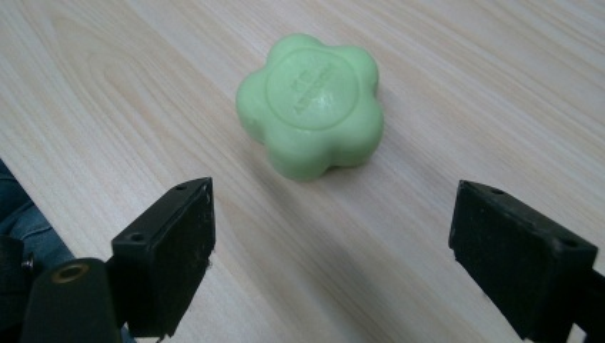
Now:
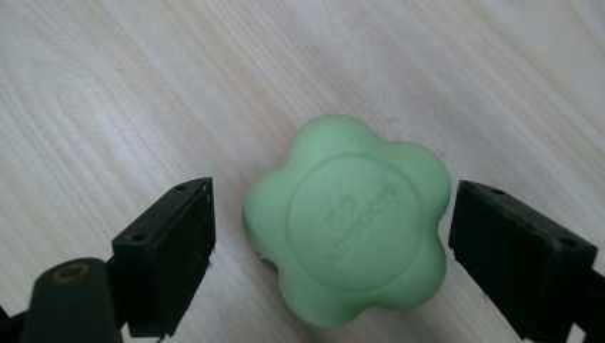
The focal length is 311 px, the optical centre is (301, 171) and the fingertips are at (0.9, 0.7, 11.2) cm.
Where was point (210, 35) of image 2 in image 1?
[211, 24]
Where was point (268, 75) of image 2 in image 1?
[252, 43]
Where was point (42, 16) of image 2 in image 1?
[89, 20]
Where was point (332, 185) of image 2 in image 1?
[294, 67]
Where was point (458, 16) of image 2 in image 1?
out of view
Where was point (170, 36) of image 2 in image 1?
[183, 28]
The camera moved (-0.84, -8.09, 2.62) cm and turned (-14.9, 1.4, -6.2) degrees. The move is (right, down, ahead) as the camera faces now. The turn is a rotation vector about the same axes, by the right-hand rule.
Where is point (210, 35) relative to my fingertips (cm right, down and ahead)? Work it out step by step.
In image 1: (211, 24)
Lens distortion: small
Without the rotation = (211, 24) rotated by (14.9, -1.4, 6.2) degrees = (209, -106)
Parallax in y = -106 - 35 = -141 px
Pixels from centre = -106 - 171 = -277 px
Depth = (focal length * move down - pixels from centre * move ahead) / parallax = (311 * (-8.09) - (-277) * 2.62) / (-141) = (-2515.99 - (-725.74)) / (-141) = -1790.25 / (-141) = 12.7 cm
Right of the camera = (x - centre x) * depth / focal length = (210 - 301) * 12.7 / 311 = -3.7 cm
Down from the camera = (y - centre y) * depth / focal length = (35 - 171) * 12.7 / 311 = -5.6 cm
Offset = (right, down, depth) - fingertips = (-3.7, -5.6, 12.7) - (0.9, 0.7, 11.2) = (-4.6, -6.3, 1.5) cm
Is that point where the fingertips would close? no
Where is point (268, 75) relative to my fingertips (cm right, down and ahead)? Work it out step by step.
In image 1: (252, 43)
Lens distortion: small
Without the rotation = (252, 43) rotated by (14.9, -1.4, 6.2) degrees = (257, -73)
Parallax in y = -73 - 75 = -148 px
Pixels from centre = -73 - 171 = -244 px
Depth = (focal length * move down - pixels from centre * move ahead) / parallax = (311 * (-8.09) - (-244) * 2.62) / (-148) = (-2515.99 - (-639.28)) / (-148) = -1876.71 / (-148) = 12.7 cm
Right of the camera = (x - centre x) * depth / focal length = (268 - 301) * 12.7 / 311 = -1.3 cm
Down from the camera = (y - centre y) * depth / focal length = (75 - 171) * 12.7 / 311 = -3.9 cm
Offset = (right, down, depth) - fingertips = (-1.3, -3.9, 12.7) - (0.9, 0.7, 11.2) = (-2.2, -4.6, 1.5) cm
Is that point where the fingertips would close? no
